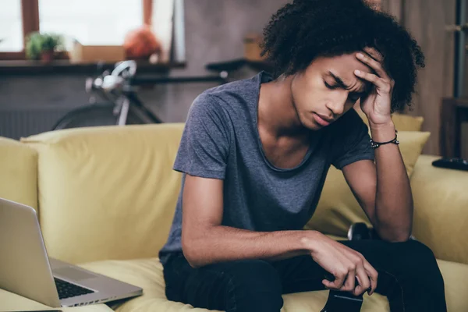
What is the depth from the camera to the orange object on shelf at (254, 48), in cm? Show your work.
Edge pixels: (254, 33), (254, 60)
Actual size across the view ≈ 19.1 cm
Size in pixels = 60 - 33 = 27 px
Focal length ≈ 620 px
Distance = focal length * actual size / size in pixels = 620 * 19.1 / 27 = 438.6 cm
